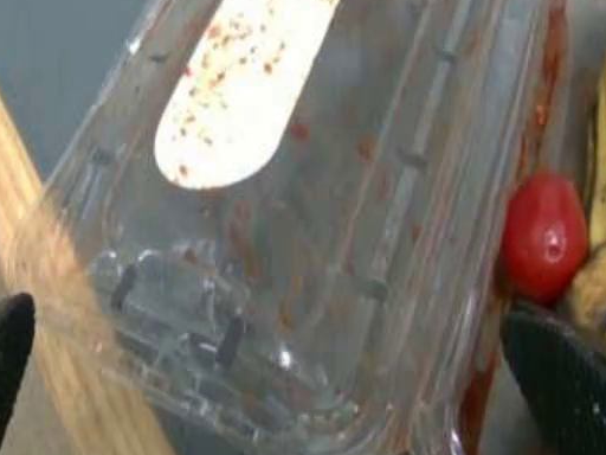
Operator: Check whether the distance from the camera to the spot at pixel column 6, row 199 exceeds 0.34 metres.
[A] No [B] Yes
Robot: [A] No
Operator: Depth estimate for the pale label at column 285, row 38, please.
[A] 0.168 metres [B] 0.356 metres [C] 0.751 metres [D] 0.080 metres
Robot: [A] 0.168 metres
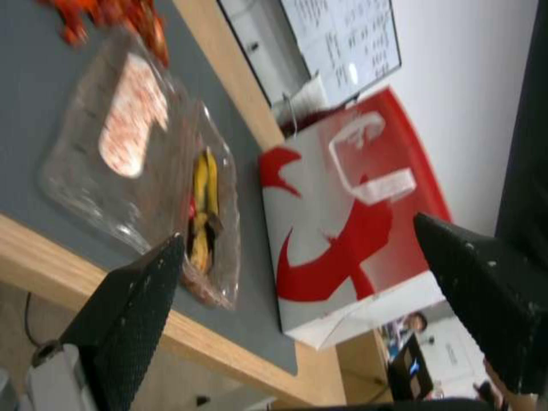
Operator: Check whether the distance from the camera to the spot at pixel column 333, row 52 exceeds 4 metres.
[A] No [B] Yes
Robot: [A] No
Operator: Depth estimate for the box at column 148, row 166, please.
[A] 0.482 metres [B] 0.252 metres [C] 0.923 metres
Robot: [B] 0.252 metres
